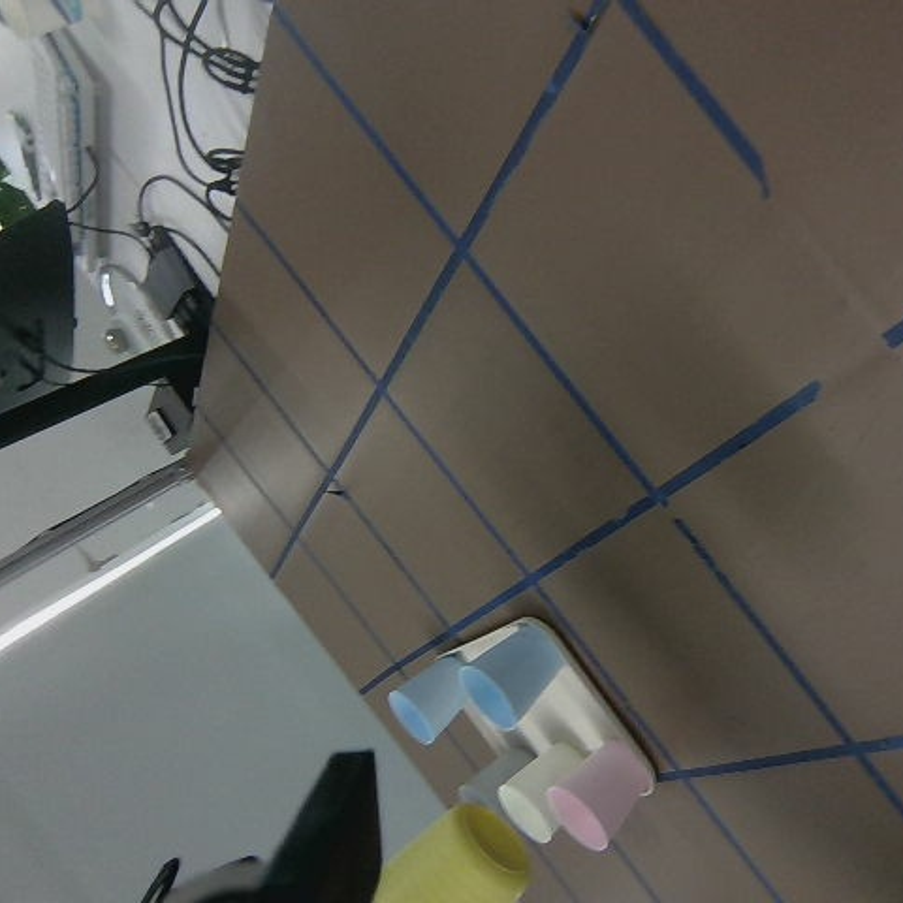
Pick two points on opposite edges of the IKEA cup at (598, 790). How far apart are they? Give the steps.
Real size ≈ 4.8 cm
Edge pixels: (577, 769), (625, 817)
Apparent size = √((625 - 577)² + (817 - 769)²) = 68 px
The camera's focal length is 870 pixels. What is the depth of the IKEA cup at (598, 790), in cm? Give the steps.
Distance from the camera = focal length × real size / apparent size = 870 × 4.8 / 68 = 61.4 cm
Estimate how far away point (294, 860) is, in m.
0.113
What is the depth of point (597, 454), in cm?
53.1
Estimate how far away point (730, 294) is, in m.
0.444
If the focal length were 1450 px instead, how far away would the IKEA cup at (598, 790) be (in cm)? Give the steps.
Distance from the camera = focal length × real size / apparent size = 1450 × 4.8 / 68 = 102.4 cm
